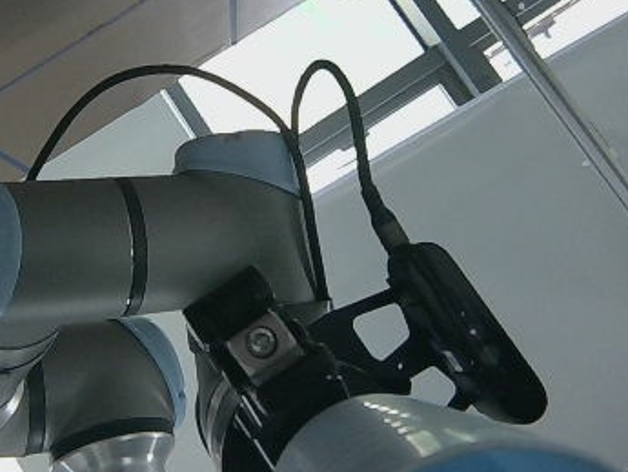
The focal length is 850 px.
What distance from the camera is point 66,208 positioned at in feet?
1.39

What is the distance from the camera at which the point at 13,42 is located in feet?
2.80

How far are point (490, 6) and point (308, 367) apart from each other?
1.12 metres

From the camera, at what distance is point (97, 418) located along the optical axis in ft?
2.10

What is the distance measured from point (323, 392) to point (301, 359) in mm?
21

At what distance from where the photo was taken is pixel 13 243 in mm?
398

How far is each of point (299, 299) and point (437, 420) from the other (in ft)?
0.89

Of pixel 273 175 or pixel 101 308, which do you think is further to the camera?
pixel 273 175

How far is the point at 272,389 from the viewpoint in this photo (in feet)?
1.25

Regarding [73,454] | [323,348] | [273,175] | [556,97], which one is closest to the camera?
[323,348]

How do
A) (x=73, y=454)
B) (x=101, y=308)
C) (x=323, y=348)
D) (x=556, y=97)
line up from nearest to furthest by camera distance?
(x=323, y=348) < (x=101, y=308) < (x=73, y=454) < (x=556, y=97)

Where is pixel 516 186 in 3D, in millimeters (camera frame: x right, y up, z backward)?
(619, 155, -2698)

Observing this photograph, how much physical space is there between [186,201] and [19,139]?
77.4cm

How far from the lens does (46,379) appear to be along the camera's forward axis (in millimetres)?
625

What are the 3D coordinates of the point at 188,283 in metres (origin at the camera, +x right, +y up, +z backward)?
(-0.067, -0.025, -0.452)

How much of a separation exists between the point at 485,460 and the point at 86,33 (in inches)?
33.47

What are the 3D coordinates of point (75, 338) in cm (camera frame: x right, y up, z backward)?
(-18.4, -7.9, -64.7)

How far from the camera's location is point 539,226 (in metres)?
2.70

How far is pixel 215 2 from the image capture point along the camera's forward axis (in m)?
1.14

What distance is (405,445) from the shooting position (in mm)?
206

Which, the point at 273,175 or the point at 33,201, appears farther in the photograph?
the point at 273,175

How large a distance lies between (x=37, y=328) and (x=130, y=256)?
0.06m

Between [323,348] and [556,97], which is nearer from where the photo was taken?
[323,348]
